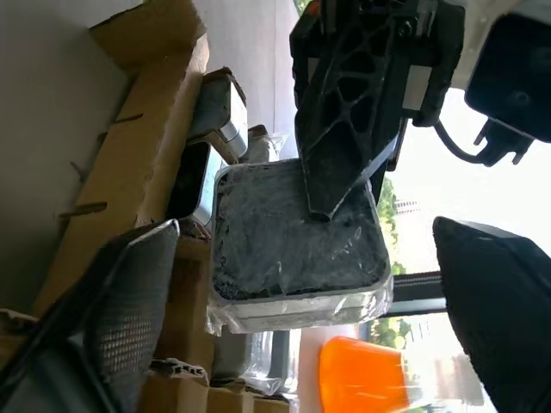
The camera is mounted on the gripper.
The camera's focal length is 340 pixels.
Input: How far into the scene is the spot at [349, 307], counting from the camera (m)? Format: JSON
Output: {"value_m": 0.095}
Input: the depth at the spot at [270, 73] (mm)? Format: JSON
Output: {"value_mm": 396}
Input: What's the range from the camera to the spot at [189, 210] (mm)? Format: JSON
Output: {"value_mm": 137}
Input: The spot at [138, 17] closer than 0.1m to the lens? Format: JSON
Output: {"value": false}
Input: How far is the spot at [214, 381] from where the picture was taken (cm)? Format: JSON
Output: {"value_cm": 15.9}
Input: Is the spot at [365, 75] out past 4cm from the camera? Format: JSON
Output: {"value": true}
